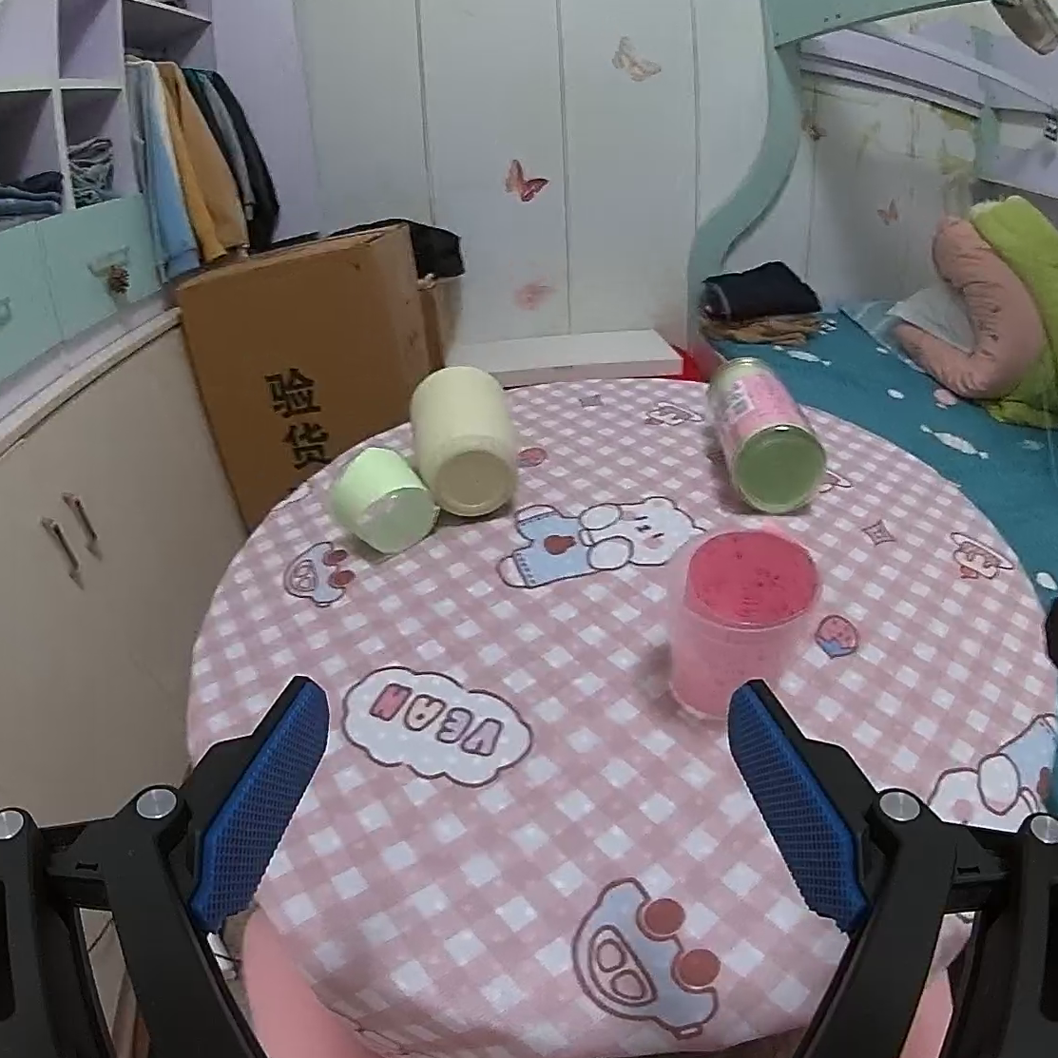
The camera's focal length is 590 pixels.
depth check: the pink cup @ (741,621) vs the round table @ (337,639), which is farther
The round table
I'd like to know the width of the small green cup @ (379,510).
71 millimeters
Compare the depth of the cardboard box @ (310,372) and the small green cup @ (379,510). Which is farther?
The cardboard box
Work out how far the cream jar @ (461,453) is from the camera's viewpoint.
371 millimeters
